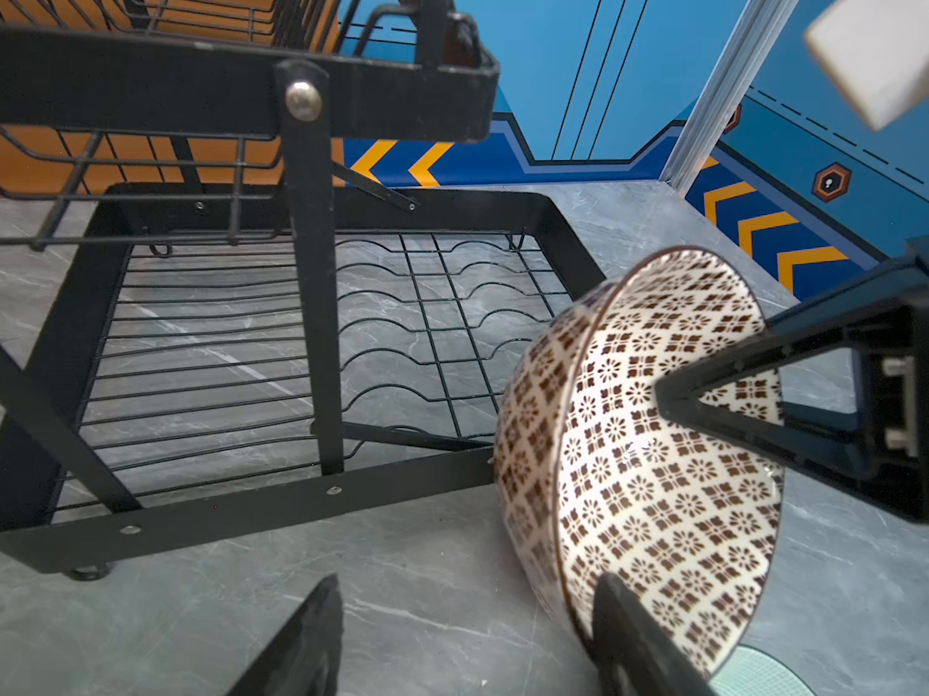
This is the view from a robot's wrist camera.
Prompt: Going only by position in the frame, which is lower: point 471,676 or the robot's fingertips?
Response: Point 471,676 is lower in the frame.

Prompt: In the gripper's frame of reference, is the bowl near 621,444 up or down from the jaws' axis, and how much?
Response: Go 0.049 meters down.

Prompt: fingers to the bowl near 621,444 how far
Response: The bowl near 621,444 is 0.152 meters away.

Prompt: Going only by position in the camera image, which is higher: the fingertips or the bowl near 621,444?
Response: The bowl near 621,444 is higher in the camera image.

